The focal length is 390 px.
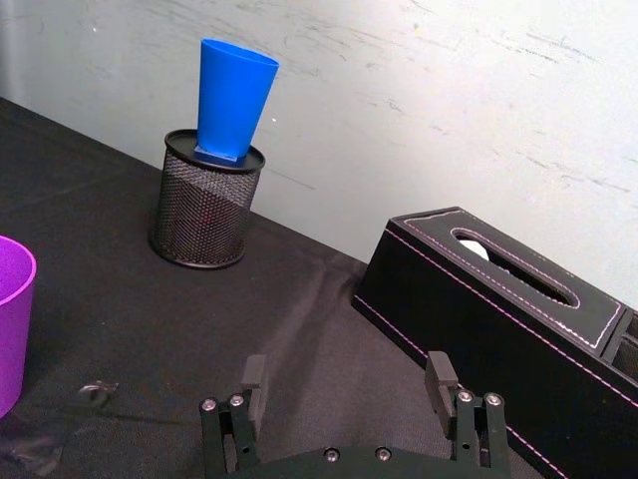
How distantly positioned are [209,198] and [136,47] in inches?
23.36

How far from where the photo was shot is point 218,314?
304 mm

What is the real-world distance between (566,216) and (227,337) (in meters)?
0.545

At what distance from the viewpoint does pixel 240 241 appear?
369 mm

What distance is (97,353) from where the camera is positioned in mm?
242

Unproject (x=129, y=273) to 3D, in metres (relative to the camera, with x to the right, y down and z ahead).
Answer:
(-0.151, 0.027, 0.312)

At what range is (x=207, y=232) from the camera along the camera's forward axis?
329 mm

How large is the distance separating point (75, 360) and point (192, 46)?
0.627 metres

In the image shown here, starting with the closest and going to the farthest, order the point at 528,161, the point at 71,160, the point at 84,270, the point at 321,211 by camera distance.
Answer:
the point at 84,270, the point at 71,160, the point at 528,161, the point at 321,211

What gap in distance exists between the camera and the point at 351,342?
0.324 meters

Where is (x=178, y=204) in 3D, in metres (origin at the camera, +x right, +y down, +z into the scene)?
(-0.113, -0.030, 0.319)

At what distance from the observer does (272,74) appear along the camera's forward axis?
1.009ft

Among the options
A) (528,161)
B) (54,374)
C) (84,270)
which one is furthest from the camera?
(528,161)

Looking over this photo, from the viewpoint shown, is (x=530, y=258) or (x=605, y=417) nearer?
(x=605, y=417)

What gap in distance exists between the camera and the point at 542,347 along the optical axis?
0.258 meters

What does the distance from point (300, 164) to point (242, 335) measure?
0.464m

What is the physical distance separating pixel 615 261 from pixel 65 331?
70.0cm

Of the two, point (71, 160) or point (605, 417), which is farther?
point (71, 160)

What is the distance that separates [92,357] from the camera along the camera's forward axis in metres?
0.238

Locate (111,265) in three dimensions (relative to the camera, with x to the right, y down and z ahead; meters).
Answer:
(-0.166, 0.021, 0.314)

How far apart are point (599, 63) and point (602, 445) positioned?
1.593 feet

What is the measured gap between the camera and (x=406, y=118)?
616 mm
